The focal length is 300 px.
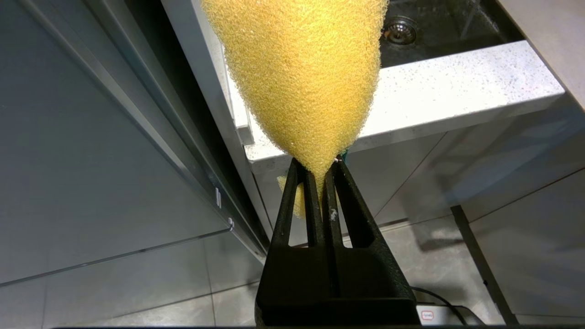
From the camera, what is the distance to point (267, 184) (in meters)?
0.437

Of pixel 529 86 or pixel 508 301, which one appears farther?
pixel 508 301

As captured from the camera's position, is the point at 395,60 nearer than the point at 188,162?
No

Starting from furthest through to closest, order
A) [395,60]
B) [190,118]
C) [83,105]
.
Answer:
[395,60] > [190,118] > [83,105]

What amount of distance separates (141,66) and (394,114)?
12.03 inches

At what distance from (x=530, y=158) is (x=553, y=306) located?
432 mm

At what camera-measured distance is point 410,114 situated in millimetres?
392

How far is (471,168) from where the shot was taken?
0.690 meters

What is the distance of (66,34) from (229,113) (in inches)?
6.10

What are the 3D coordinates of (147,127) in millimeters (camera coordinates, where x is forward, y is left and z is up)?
(220, 108, 30)

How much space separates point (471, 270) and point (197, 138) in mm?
1207

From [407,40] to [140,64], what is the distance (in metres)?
0.714

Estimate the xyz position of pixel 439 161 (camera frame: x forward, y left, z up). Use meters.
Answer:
(0.593, -0.294, 0.014)

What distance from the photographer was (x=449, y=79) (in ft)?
1.358

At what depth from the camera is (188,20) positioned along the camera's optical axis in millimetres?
203

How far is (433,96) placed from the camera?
403mm

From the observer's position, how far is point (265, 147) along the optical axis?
36.0 centimetres

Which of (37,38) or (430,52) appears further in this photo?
(430,52)

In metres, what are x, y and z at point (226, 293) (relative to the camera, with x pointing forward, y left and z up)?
(1.029, 0.233, -0.433)

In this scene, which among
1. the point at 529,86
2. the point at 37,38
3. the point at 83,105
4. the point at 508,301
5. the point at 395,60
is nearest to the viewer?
the point at 37,38

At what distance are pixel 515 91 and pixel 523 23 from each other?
0.528 feet

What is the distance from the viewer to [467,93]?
403 mm

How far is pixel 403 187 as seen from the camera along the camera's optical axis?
0.706 meters
